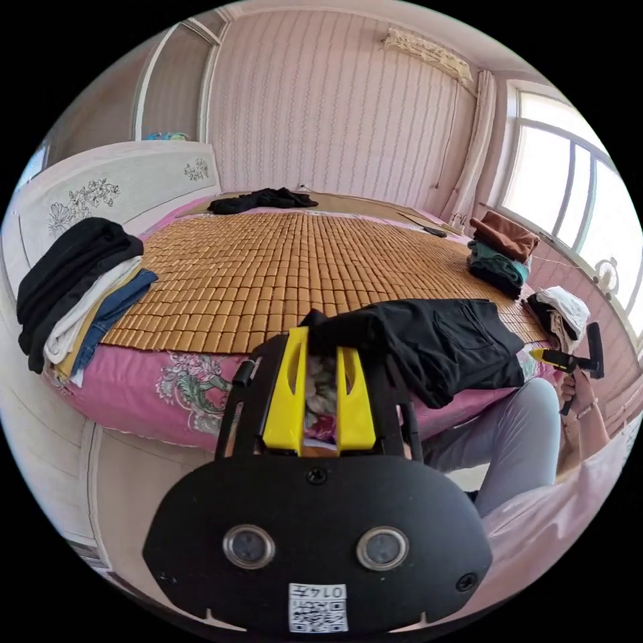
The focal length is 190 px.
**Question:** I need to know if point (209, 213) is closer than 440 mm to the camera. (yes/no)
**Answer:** no

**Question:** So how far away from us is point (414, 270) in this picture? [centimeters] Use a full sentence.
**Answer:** The distance from the camera to point (414, 270) is 68.8 cm.

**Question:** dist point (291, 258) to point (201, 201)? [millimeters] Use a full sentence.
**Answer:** The distance separating point (291, 258) and point (201, 201) is roughly 1752 mm.

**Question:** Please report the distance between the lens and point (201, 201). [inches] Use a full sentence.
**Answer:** The z-distance from the camera to point (201, 201) is 56.3 in.

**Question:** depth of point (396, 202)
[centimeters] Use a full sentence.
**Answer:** The camera sees point (396, 202) at a depth of 224.4 cm.

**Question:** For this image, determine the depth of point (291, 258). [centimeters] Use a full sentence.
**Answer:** From the viewpoint of this photo, point (291, 258) is 62.0 cm away.

